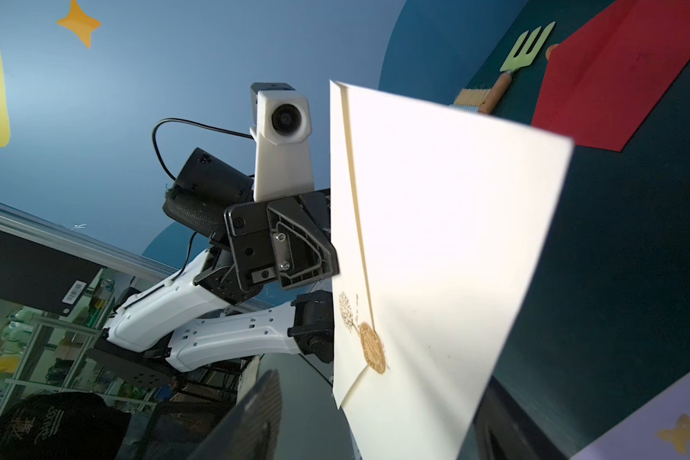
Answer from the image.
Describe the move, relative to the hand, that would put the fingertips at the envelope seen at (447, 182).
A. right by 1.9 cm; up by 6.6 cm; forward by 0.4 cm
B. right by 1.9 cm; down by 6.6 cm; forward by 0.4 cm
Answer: A. right by 1.9 cm; up by 6.6 cm; forward by 0.4 cm
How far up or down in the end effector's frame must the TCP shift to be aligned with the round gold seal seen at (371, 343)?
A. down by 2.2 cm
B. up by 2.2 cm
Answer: A. down by 2.2 cm
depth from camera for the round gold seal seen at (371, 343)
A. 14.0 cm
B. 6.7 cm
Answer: A. 14.0 cm
